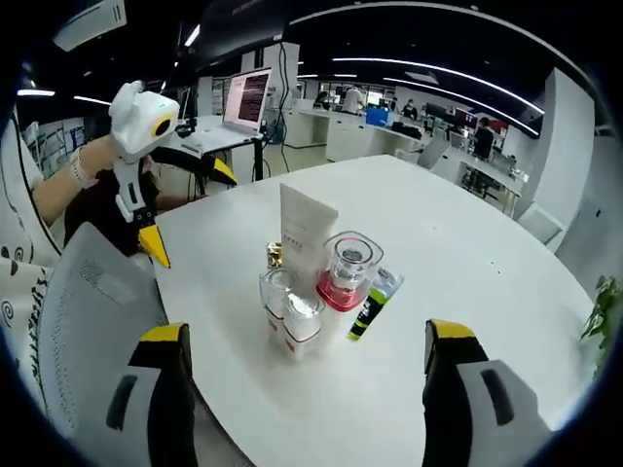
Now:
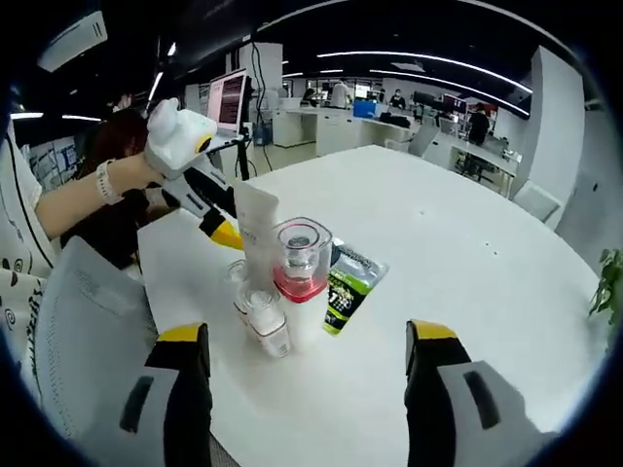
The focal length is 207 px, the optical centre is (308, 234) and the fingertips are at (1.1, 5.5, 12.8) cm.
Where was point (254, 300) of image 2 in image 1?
[299, 308]
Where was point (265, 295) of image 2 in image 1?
[309, 302]
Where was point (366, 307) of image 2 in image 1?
[383, 316]
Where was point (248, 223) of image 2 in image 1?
[292, 229]
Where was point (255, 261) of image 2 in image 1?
[298, 268]
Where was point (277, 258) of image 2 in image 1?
[325, 268]
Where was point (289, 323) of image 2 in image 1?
[322, 330]
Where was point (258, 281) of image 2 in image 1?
[301, 288]
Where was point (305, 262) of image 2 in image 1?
[353, 274]
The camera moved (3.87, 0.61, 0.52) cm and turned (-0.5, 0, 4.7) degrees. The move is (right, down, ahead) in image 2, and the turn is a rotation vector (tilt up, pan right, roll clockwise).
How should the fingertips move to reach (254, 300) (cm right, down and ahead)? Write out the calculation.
Match in image 1: (299, 308)
Lens distortion: small
Corrected for the turn = (299, 308) rotated by (0.5, 0, -4.7) degrees = (305, 306)
Parallax in x = 305 − 254 = 51 px
Pixels from centre = 305 − 308 = -3 px
Depth = (focal length × move right − pixels from centre × move ahead) ÷ parallax = (207 × 3.87 − (-3) × 0.52) ÷ 51 = (801.09 − (-1.56)) ÷ 51 = 802.65 ÷ 51 = 15.7 cm
Right of the camera ≈ -4.4 cm
Down from the camera ≈ 5.4 cm
From the fingertips = (right, down, depth) − fingertips = (-4.4, 5.4, 15.7) − (1.1, 5.5, 12.8) = (-5.5, -0.1, 2.9) cm
Between the fingers? no
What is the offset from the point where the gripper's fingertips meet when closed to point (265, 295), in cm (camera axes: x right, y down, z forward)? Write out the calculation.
Match in image 1: (309, 302)
Lens distortion: small
Corrected for the turn = (309, 302) rotated by (0.5, 0, -4.7) degrees = (314, 300)
Parallax in x = 314 − 265 = 49 px
Pixels from centre = 314 − 308 = 6 px
Depth = (focal length × move right − pixels from centre × move ahead) ÷ parallax = (207 × 3.87 − 6 × 0.52) ÷ 49 = (801.09 − 3.12) ÷ 49 = 797.97 ÷ 49 = 16.3 cm
Right of the camera ≈ -3.6 cm
Down from the camera ≈ 5.1 cm
From the fingertips = (right, down, depth) − fingertips = (-3.6, 5.1, 16.3) − (1.1, 5.5, 12.8) = (-4.7, -0.4, 3.5) cm
Between the fingers? no
